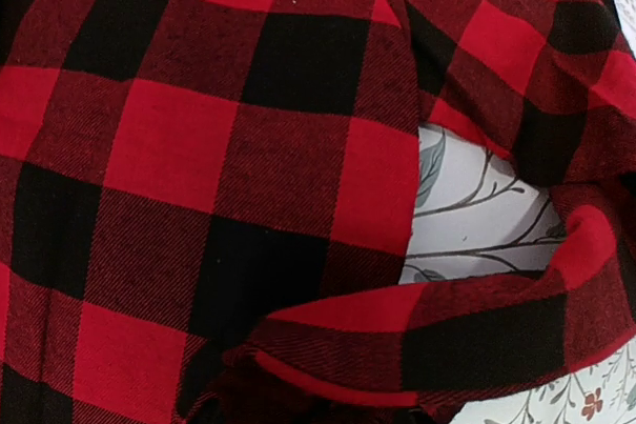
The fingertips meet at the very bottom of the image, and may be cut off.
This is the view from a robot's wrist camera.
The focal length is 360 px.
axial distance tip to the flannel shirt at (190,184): 4.7cm.
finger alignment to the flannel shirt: 3.8cm to the left, then 5.2cm up.
